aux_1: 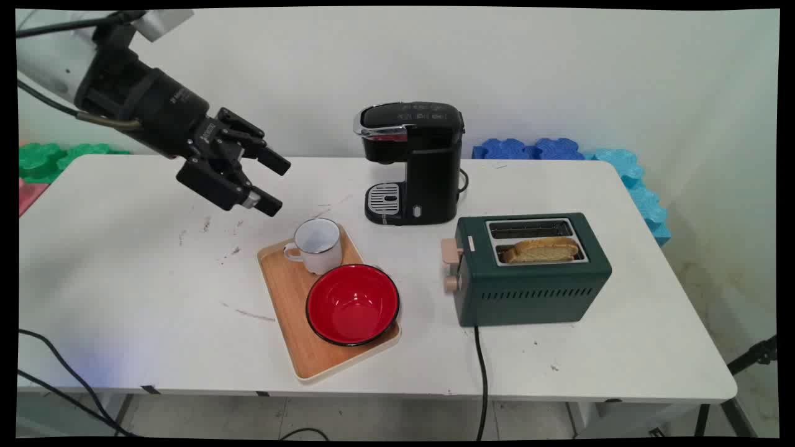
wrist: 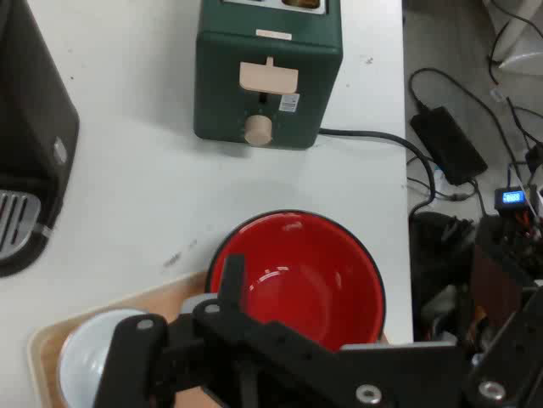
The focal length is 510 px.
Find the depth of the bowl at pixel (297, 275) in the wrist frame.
0.505 metres
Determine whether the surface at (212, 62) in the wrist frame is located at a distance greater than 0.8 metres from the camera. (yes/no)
no
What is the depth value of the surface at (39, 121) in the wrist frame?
0.434 metres
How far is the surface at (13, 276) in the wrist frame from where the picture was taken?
0.470 metres
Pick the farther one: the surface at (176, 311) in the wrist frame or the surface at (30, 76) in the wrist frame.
the surface at (176, 311) in the wrist frame
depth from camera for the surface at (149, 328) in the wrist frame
0.126 metres
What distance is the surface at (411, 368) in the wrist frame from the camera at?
0.109 metres
